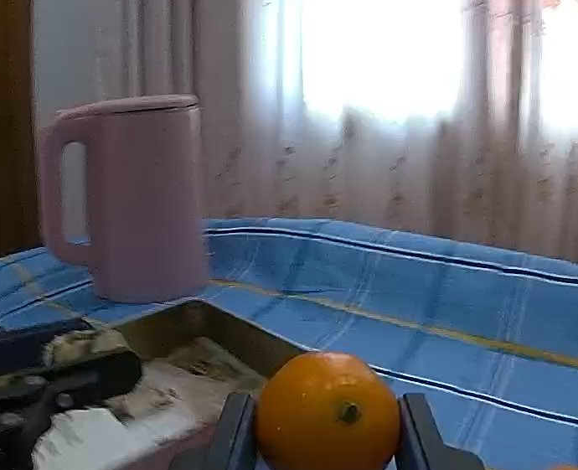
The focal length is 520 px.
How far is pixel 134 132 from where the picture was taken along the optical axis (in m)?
0.498

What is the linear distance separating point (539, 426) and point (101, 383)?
28.4cm

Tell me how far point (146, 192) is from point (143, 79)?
2.085 ft

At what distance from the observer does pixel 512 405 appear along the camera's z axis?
331 millimetres

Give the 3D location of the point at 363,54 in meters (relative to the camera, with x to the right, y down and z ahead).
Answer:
(0.191, -0.476, 1.287)

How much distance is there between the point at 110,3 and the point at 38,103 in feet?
0.963

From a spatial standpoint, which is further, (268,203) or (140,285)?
(268,203)

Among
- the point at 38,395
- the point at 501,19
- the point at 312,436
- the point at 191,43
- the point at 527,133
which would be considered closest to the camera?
the point at 312,436

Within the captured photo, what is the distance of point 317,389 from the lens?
101 millimetres

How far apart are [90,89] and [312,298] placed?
76.3cm

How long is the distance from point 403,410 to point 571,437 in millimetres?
268

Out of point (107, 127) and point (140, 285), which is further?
point (140, 285)

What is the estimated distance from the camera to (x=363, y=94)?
4.357 ft

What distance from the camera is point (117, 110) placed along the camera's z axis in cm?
48.8

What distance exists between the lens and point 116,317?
496 millimetres

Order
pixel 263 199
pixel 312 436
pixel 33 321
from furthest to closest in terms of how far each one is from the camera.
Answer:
pixel 263 199, pixel 33 321, pixel 312 436

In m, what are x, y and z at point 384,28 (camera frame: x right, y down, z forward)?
(0.246, -0.557, 1.282)

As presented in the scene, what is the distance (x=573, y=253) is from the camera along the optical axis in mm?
1803

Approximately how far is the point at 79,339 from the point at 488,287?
369 mm

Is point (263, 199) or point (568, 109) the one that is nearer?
point (263, 199)

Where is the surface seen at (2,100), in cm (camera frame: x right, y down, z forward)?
(-66.4, -32.1, 102.9)

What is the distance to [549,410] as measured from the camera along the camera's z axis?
12.62 inches

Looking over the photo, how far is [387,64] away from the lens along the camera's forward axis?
1317 millimetres
